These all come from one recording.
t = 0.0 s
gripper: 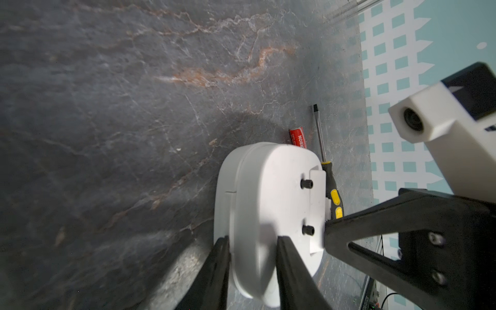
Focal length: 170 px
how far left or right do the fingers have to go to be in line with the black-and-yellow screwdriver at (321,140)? 3.8 inches to the right
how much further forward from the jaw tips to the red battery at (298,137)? 4.2 inches
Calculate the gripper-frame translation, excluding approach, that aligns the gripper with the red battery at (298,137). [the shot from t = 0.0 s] 2.0 inches to the right; 0.6 inches up
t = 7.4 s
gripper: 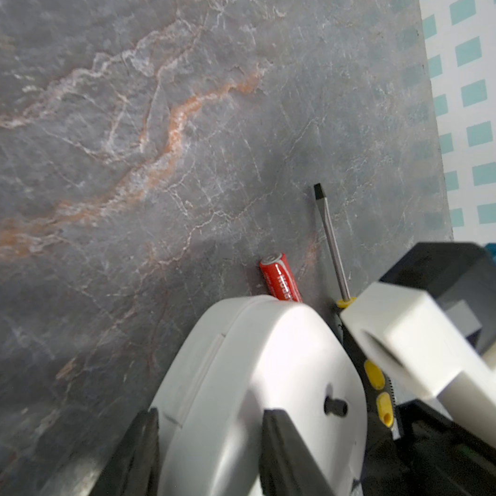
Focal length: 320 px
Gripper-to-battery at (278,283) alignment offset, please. 1.4 inches to the right; 0.2 inches up
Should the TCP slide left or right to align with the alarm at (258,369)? Right
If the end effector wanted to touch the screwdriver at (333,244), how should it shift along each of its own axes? 3.2 inches to the right; 0.0 inches up; 4.8 inches forward
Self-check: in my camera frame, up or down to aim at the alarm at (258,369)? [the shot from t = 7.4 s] Up
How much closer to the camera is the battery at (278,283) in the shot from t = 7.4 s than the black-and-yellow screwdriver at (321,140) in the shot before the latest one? 3.0 inches
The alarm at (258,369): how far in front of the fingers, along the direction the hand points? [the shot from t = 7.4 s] 0.5 inches
